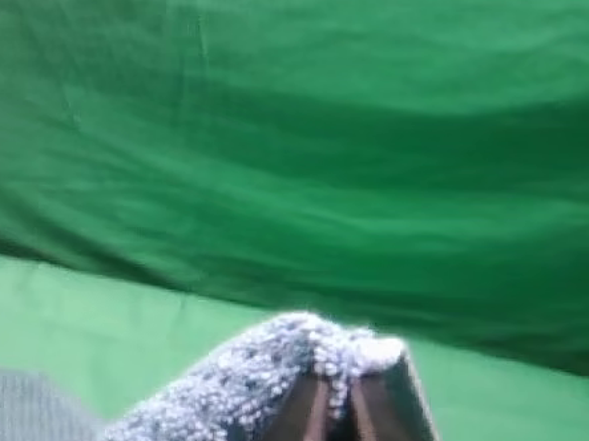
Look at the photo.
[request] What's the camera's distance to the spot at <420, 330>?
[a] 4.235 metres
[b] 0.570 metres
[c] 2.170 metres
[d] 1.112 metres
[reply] [b]
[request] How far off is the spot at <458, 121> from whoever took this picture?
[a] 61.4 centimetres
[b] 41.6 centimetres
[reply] [b]
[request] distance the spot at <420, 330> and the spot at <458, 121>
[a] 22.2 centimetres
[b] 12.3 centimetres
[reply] [a]
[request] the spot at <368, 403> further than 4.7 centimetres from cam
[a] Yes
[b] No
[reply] [a]
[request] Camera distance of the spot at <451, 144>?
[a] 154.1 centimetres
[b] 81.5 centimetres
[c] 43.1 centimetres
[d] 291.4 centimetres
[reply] [c]
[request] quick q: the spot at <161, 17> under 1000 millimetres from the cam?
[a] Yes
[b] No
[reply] [a]
